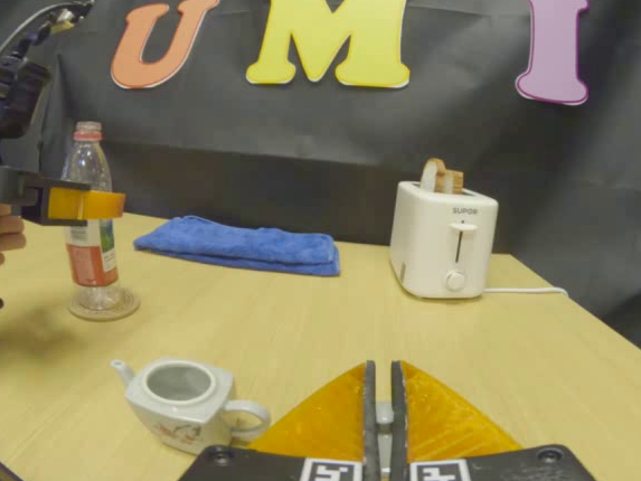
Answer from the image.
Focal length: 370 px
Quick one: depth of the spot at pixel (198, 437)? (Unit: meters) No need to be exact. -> About 0.16 m from the camera.
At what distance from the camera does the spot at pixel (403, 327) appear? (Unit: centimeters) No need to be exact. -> It's 41 cm away.
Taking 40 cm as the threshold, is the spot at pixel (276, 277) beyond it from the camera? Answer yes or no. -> Yes
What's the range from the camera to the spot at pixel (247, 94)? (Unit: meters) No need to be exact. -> It's roughly 0.70 m from the lens.
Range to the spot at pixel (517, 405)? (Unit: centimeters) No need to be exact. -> The spot at pixel (517, 405) sits about 24 cm away.
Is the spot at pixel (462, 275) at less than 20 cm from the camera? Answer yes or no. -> No
